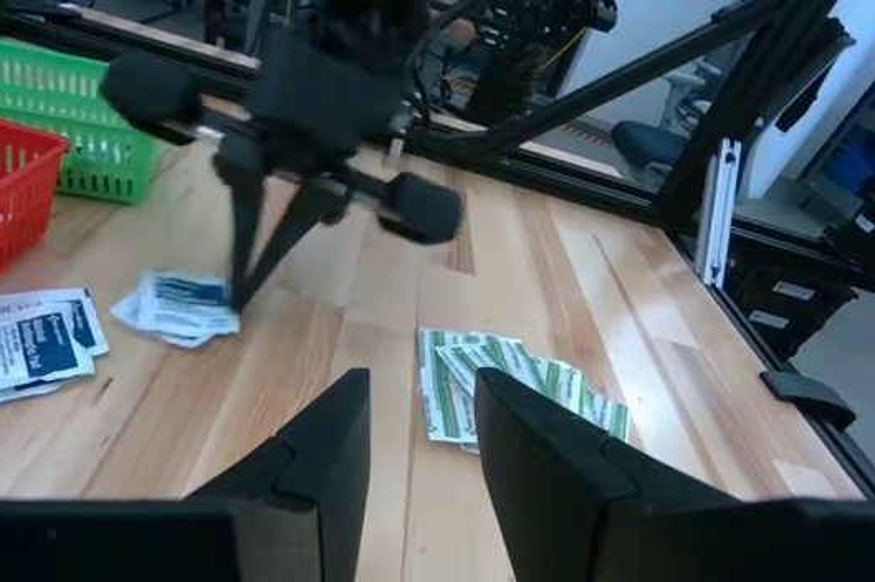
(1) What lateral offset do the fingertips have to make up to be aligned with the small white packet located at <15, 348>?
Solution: left 16.9 centimeters
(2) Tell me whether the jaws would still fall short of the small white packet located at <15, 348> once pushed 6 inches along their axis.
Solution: nope
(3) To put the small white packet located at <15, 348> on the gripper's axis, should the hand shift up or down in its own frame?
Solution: down
